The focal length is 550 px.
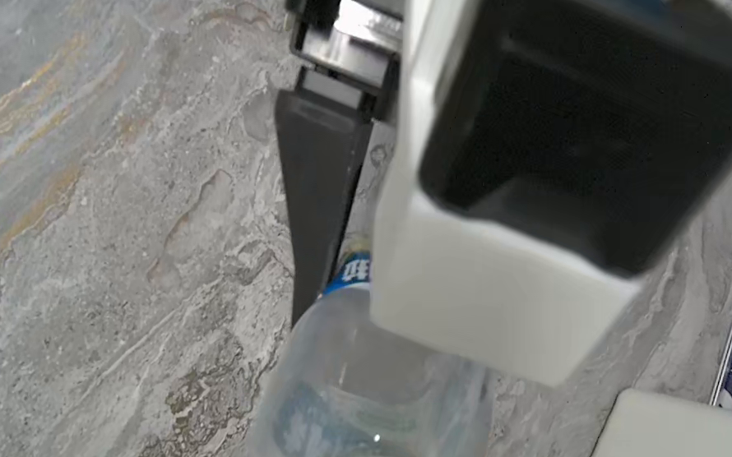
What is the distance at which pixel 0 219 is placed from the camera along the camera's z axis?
278 millimetres

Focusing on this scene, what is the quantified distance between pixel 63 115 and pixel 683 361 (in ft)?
1.828

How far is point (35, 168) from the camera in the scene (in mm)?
285

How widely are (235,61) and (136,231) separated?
103mm

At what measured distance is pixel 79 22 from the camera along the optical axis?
11.56 inches

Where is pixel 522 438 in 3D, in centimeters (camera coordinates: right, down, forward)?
(13.0, 16.1, 42.9)

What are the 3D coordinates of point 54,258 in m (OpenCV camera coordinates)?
(-0.149, 0.016, 0.288)

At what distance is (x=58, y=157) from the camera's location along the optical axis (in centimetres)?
28.9

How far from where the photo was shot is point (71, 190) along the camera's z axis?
291 millimetres

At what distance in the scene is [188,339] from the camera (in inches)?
12.38

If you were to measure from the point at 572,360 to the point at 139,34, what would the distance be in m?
0.293

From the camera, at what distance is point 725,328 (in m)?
0.564

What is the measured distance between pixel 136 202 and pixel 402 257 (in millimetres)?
262

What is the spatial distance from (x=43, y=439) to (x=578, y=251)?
0.301 metres

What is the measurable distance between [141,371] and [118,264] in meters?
0.055

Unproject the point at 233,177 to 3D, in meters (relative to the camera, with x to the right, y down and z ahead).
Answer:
(-0.072, -0.025, 0.325)

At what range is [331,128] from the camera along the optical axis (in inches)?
5.60

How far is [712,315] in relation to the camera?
0.549m
